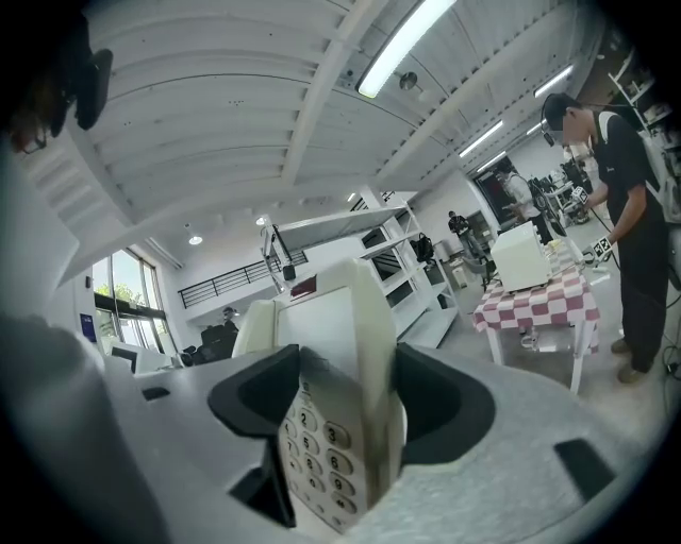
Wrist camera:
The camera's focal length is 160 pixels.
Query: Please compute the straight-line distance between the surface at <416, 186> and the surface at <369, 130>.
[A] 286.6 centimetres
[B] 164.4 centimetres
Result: A
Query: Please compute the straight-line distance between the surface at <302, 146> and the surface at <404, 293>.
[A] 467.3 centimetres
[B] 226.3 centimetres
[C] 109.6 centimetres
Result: A
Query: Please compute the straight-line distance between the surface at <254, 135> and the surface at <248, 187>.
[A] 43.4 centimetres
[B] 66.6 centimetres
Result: B
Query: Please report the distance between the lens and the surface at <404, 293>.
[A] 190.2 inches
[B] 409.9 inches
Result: A
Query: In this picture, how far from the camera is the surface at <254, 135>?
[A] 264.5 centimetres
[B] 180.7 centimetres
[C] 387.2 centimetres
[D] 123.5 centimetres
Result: D
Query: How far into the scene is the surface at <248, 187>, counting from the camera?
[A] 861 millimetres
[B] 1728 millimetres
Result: B
